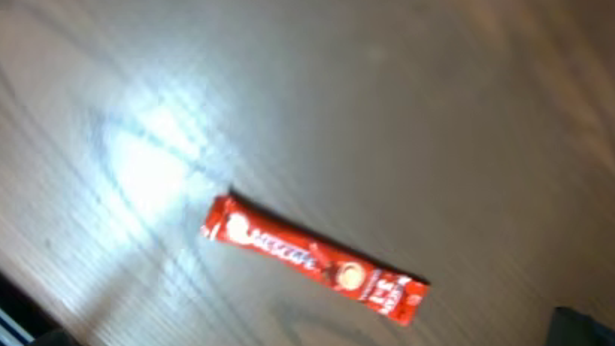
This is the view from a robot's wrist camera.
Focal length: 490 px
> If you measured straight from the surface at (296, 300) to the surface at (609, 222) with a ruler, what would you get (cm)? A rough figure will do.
21 centimetres
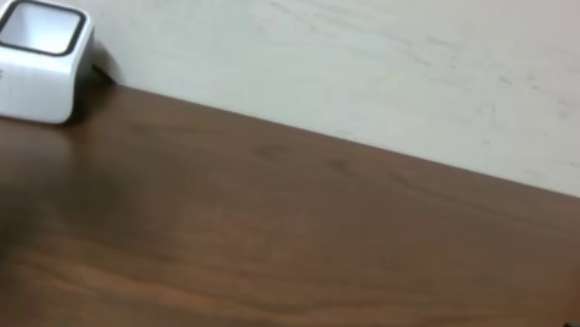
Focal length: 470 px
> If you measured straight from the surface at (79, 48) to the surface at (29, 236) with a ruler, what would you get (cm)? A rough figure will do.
22 centimetres
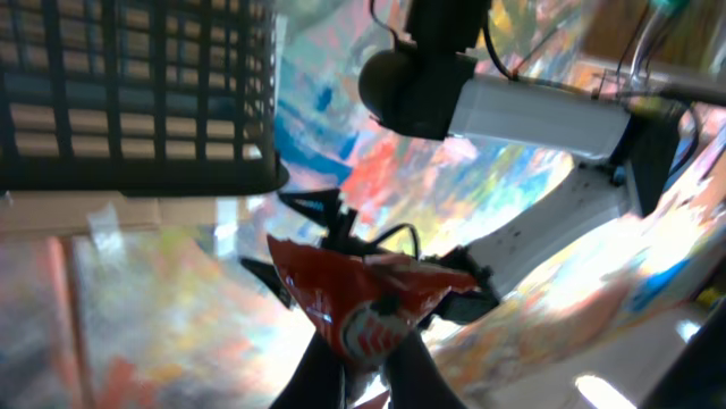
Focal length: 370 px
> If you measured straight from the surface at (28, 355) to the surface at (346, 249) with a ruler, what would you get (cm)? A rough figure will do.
94 centimetres
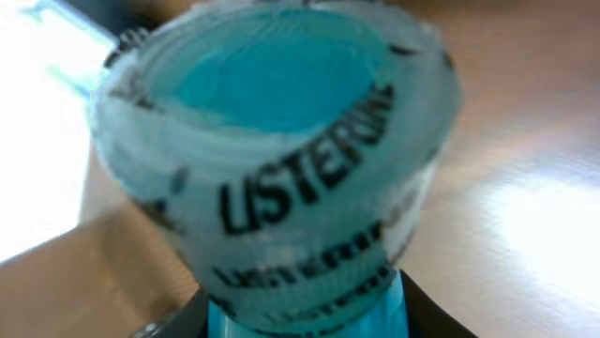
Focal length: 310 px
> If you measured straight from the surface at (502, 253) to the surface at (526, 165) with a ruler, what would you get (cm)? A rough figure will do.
6 centimetres
